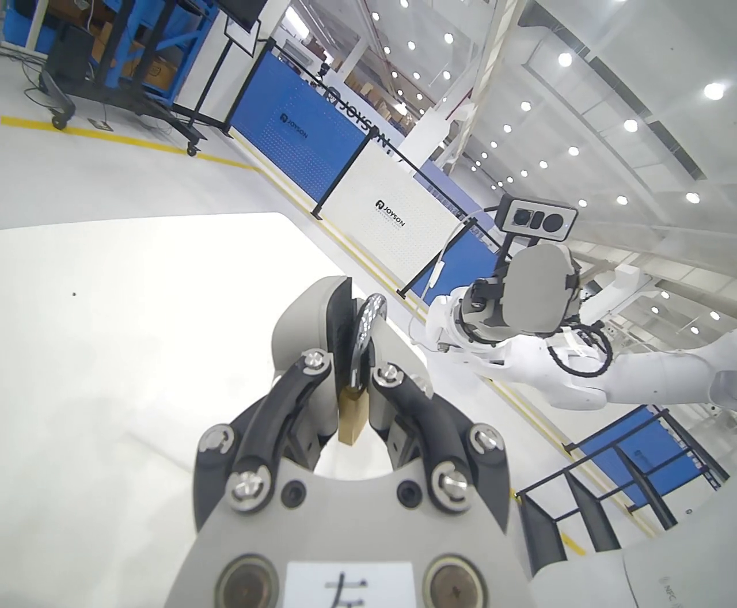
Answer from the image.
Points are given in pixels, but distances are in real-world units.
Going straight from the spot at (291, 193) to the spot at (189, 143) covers 1.2 metres.
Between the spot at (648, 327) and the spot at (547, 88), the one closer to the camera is the spot at (547, 88).
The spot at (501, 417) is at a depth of 2.8 metres.
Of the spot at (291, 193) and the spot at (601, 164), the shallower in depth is the spot at (291, 193).
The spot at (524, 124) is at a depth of 4.6 metres.
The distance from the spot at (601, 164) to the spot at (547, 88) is 1.4 metres.
